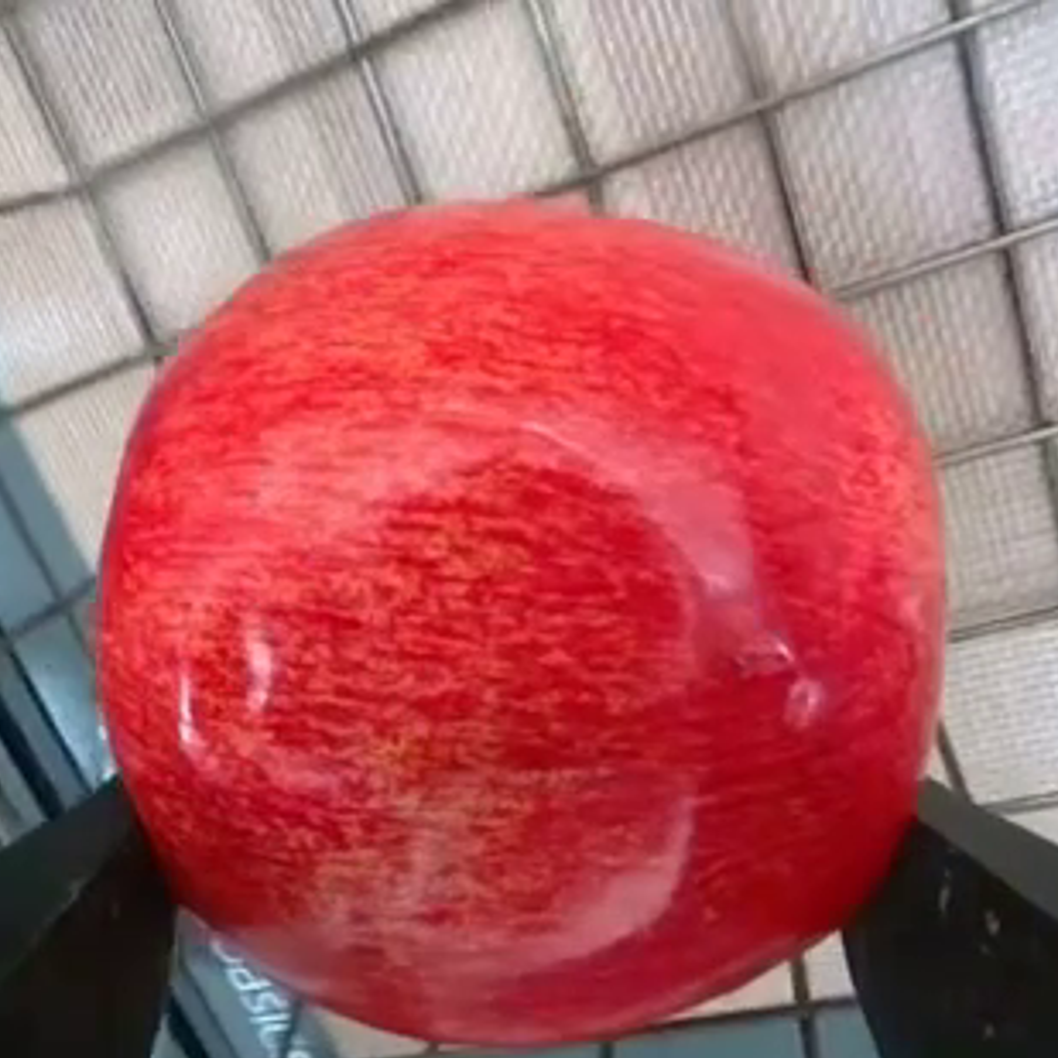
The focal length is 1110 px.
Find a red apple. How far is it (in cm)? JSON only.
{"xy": [525, 542], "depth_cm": 7.0}
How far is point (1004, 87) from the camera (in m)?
0.15
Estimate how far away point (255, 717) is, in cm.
7.6
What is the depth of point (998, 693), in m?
0.18
